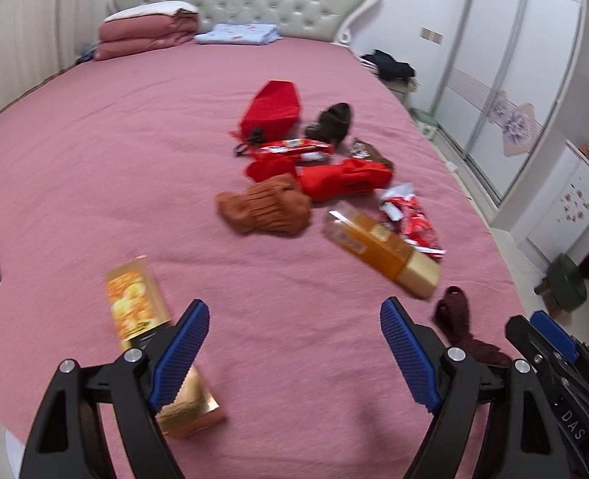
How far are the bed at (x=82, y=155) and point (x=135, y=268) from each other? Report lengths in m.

Somewhere around 0.304 meters.

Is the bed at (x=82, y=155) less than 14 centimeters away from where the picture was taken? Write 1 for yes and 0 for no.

0

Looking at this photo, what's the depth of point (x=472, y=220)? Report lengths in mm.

Maybe 328 millimeters.

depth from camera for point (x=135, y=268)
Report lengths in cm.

It's roughly 16.0 centimeters from the lens.

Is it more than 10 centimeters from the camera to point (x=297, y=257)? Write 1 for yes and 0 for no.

1

